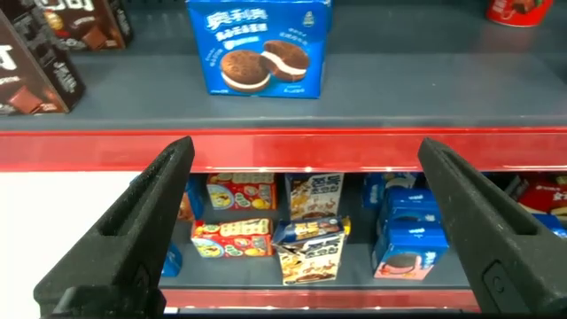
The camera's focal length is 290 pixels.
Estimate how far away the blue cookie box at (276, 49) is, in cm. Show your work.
Actual size ≈ 10.9 cm
Edge pixels: (198, 49), (324, 49)
Apparent size = 324 - 198 = 126 px
Depth = focal length * actual size / apparent size = 290 * 10.9 / 126 = 25.1 cm
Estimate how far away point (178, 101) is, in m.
0.275
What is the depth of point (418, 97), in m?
0.271
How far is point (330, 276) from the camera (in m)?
0.543
